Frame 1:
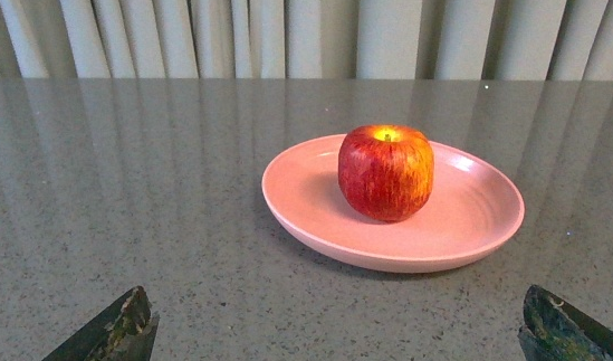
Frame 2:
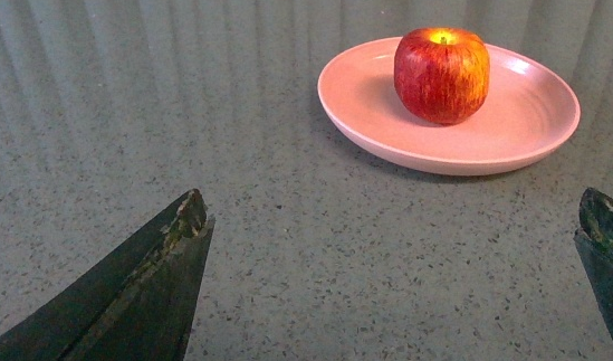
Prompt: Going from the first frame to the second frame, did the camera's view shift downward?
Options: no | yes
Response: yes

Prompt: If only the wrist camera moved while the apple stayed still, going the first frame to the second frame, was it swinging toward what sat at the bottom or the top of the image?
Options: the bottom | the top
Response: the bottom

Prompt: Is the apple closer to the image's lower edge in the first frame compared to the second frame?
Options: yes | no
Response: yes

